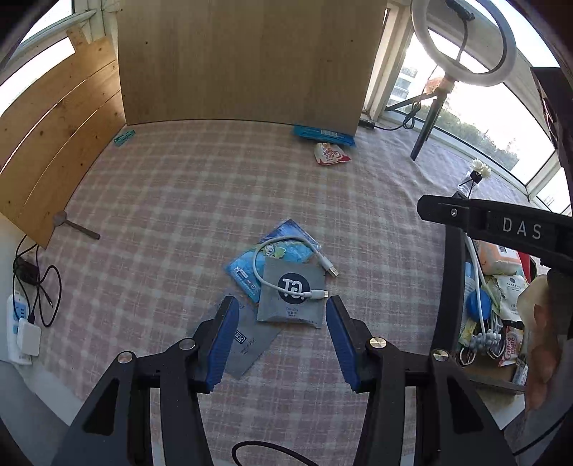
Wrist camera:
Of the pair point (330, 238) and point (216, 290), the one farther out is point (330, 238).
Point (121, 159) sits 33.2 cm from the camera.
In camera coordinates, point (127, 323) has a depth of 21.0 cm.
Relative to the camera, point (153, 213) sits at a depth of 28.3 cm.
